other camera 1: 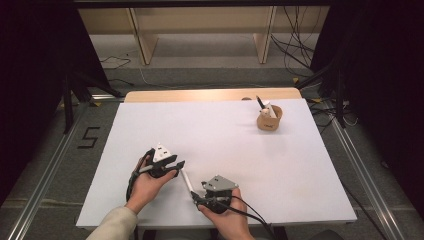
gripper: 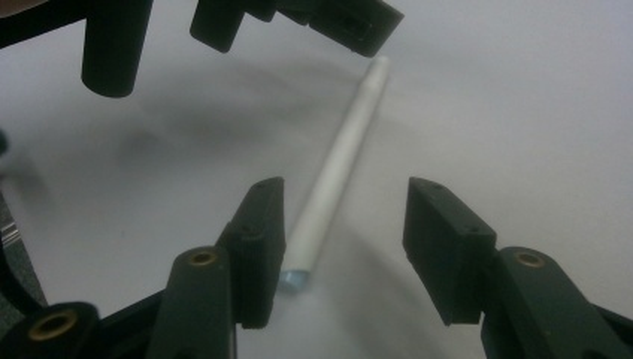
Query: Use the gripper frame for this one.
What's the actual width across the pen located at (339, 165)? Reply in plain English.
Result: From the image, the width of the pen located at (339, 165) is estimated at 1.3 centimeters.
